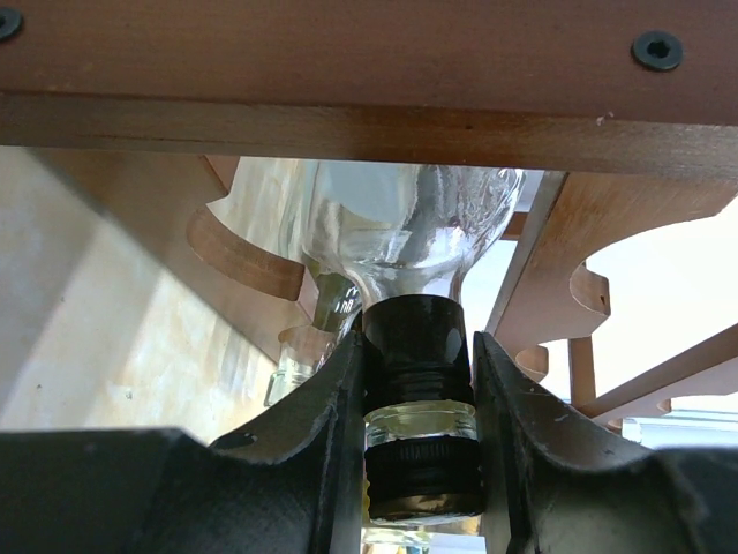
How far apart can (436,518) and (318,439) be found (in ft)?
0.157

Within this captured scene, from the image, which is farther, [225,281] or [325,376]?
[225,281]

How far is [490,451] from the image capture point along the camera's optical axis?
10.5 cm

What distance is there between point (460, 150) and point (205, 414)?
17.0 cm

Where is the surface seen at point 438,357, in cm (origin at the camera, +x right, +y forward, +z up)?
(1.7, 11.7, -1.9)

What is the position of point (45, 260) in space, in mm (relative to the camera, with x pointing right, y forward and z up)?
(-75, 125, 4)

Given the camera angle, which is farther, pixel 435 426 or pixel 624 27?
pixel 435 426

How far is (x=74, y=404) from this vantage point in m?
0.137

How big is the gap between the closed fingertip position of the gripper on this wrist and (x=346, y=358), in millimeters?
37

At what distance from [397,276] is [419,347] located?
0.063 ft

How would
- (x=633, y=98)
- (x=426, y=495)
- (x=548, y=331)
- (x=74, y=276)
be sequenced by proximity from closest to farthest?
(x=633, y=98)
(x=426, y=495)
(x=74, y=276)
(x=548, y=331)

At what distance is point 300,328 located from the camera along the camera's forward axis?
21.6cm

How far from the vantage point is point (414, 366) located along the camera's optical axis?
0.381 ft

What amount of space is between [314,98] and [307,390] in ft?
0.179

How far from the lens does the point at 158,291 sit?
6.79 inches

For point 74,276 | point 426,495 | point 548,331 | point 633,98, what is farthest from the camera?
point 548,331

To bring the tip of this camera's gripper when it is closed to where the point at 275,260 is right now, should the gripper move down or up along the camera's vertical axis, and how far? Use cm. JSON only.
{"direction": "up", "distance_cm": 2.6}

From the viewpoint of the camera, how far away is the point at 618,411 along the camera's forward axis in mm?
350

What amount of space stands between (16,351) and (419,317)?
0.295 feet

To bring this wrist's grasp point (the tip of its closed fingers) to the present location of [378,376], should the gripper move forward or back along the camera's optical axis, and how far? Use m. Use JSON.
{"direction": "back", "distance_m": 0.028}

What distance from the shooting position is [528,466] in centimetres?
7.3

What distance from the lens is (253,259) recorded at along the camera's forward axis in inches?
7.49

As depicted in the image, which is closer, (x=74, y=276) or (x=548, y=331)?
(x=74, y=276)

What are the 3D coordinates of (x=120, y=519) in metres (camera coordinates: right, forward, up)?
(-0.016, 0.034, -0.016)

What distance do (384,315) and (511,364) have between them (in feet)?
0.108

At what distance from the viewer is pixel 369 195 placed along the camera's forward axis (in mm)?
121

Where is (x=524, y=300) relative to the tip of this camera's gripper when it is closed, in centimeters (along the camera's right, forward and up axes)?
(3.1, 0.1, 1.2)
